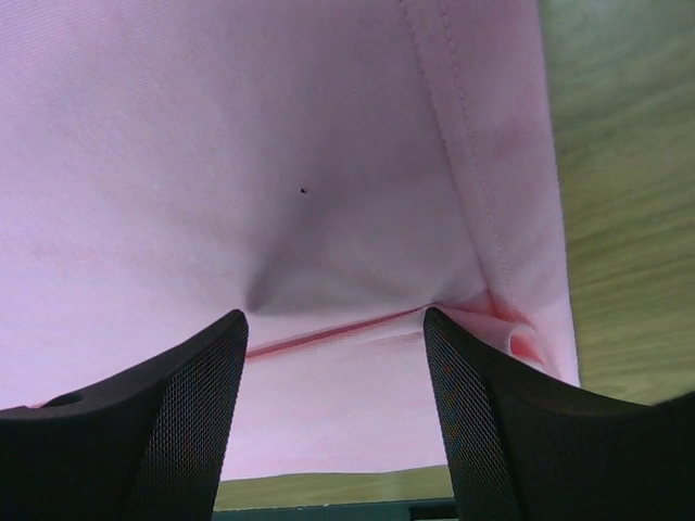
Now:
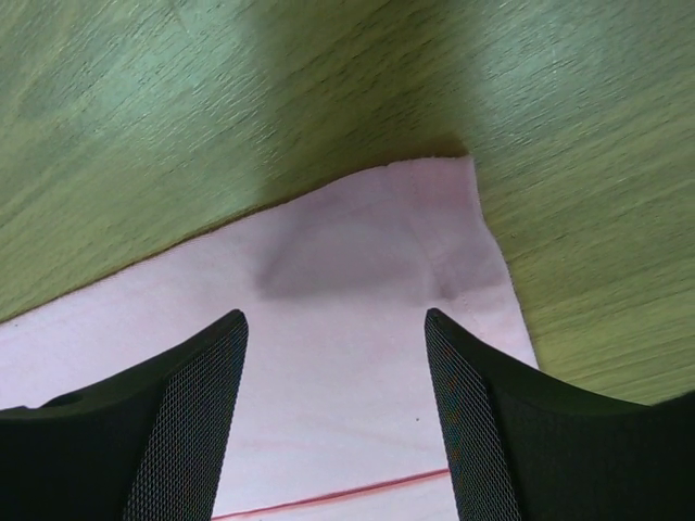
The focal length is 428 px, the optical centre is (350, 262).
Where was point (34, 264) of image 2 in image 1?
out of view
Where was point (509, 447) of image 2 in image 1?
on the gripper
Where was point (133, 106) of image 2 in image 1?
out of view
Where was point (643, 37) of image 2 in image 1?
out of view
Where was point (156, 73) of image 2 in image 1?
out of view
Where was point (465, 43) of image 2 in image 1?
out of view
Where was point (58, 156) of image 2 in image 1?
out of view
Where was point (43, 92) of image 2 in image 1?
out of view
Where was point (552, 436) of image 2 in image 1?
on the gripper
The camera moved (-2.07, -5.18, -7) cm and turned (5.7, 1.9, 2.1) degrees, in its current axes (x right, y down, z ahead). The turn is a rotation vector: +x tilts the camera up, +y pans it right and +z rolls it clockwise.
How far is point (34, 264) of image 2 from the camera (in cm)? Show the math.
In image 1: out of view, so can't triangulate
Depth ≈ 16.1 cm
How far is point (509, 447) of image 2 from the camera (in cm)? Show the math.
In image 1: it moves with the camera, so can't triangulate
Depth ≈ 7.1 cm
